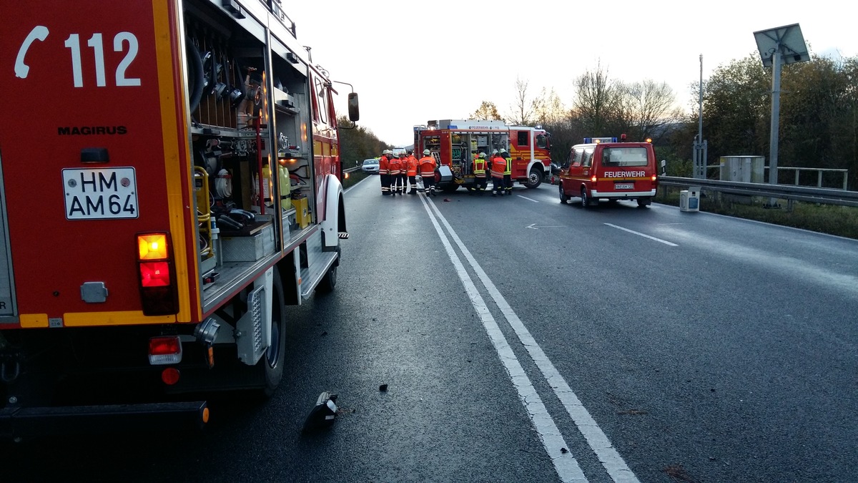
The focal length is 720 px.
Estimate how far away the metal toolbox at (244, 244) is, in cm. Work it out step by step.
Edges: (221, 254), (274, 237)
Physical span ≈ 35.7 cm
Span in pixels = √((274 − 221)² + (254 − 237)²) = 56 px
Depth = focal length × physical span ÷ span in pixels = 720 × 35.7 ÷ 56 = 459.0 cm
